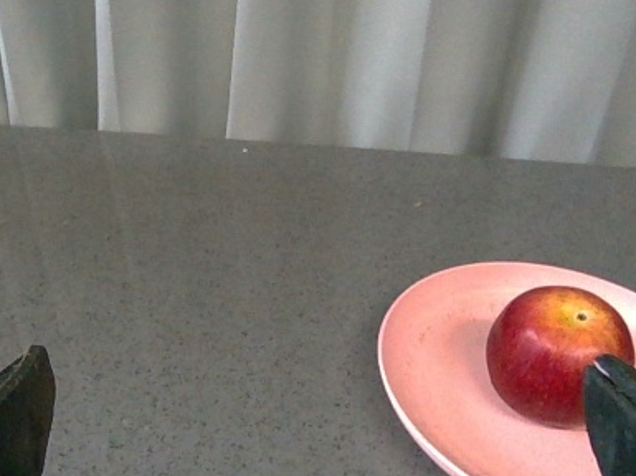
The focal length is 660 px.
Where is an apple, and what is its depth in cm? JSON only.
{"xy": [552, 329], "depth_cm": 36.6}
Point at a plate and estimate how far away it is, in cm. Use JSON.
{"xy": [526, 466], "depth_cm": 37.0}
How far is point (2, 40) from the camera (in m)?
0.71
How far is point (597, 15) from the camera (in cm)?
62.8
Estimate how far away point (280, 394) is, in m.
0.42
